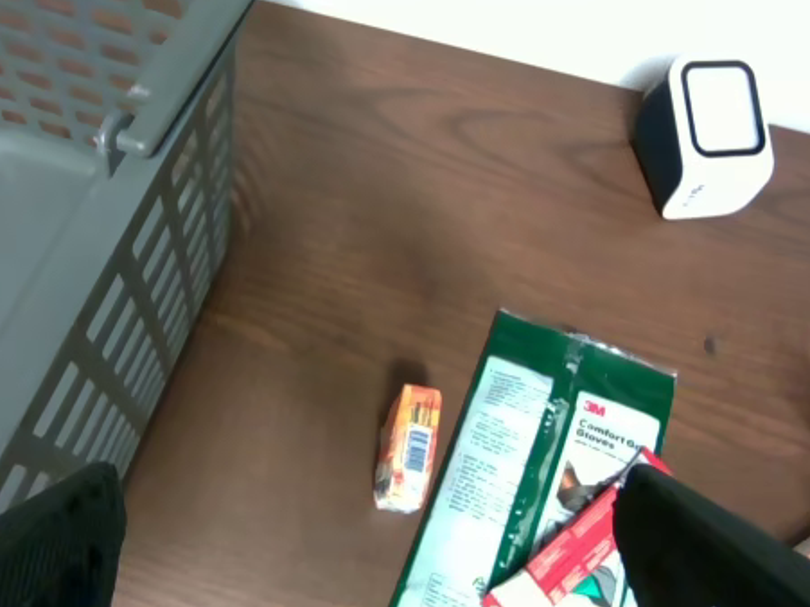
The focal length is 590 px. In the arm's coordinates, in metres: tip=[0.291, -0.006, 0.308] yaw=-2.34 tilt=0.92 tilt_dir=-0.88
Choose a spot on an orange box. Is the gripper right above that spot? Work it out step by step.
Orange box: at (406, 457)
Spot straight below the gripper: (292, 555)
Offset right in the picture: about 0.065 m
Offset up in the picture: about 0.055 m
Picture right, in the arm's axes = (cos(yaw), sin(yaw)) = (cos(-2.34), sin(-2.34)) = (-0.696, -0.718)
Picture up, in the arm's axes = (-sin(yaw), cos(yaw)) = (0.718, -0.696)
Move = offset right * picture right + offset up * picture up = 0.065 * (-0.696, -0.718) + 0.055 * (0.718, -0.696) = (-0.006, -0.085) m
Goal = tip + move = (0.291, -0.006) + (-0.006, -0.085) = (0.285, -0.091) m
Distance to move = sqrt((-0.006)^2 + (-0.085)^2) = 0.085 m
Lined up (within 0.02 m)? 0.085 >= 0.02, so no
